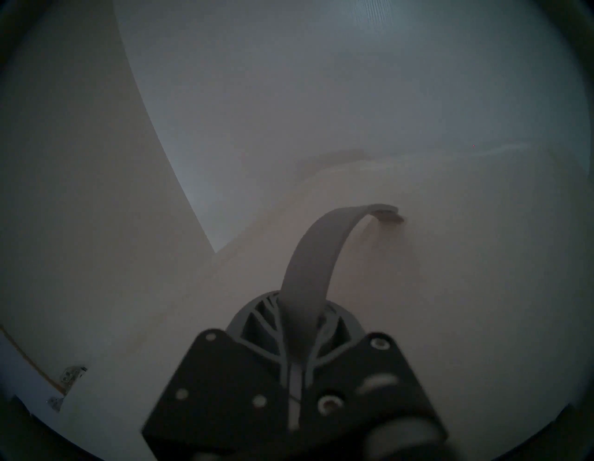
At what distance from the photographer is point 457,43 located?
271mm

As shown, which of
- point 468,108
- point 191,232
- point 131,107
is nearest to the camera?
point 468,108

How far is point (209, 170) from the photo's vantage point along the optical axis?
53.9 centimetres

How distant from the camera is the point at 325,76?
362mm

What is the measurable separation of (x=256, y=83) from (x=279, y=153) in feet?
0.45

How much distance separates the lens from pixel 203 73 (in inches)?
16.28

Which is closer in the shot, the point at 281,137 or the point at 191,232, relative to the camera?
the point at 281,137

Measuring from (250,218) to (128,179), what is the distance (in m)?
0.29

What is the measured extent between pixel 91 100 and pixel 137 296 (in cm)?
43.4

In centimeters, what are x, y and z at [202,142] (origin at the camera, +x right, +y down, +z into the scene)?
(-21.5, -20.1, 50.1)

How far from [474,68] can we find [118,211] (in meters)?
0.71

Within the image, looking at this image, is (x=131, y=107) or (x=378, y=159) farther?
(x=131, y=107)

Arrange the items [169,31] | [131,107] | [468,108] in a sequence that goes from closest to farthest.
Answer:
1. [468,108]
2. [169,31]
3. [131,107]

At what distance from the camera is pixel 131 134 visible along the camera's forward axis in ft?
1.52

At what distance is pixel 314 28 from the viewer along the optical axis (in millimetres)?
325

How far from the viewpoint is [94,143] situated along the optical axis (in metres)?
0.39

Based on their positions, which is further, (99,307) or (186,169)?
(186,169)

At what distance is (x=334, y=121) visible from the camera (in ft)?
1.31

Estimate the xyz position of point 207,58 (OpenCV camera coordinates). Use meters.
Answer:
(-0.173, -0.335, 0.396)

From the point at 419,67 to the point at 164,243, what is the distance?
64.4cm

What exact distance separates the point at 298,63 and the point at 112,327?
0.62 meters

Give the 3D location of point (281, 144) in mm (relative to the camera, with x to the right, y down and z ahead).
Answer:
(-28, -173, 452)

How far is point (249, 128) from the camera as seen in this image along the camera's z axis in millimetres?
453
